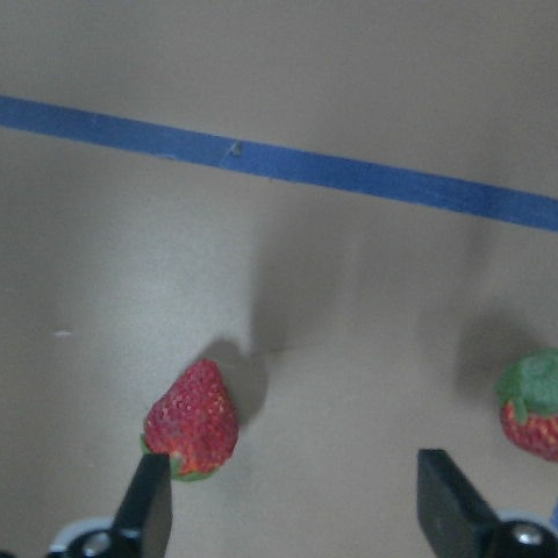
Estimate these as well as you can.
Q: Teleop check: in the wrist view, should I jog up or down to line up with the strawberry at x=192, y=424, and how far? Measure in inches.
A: 0.5 inches up.
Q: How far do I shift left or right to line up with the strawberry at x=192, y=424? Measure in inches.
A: 1.2 inches left.
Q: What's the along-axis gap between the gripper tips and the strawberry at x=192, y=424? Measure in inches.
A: 0.4 inches.
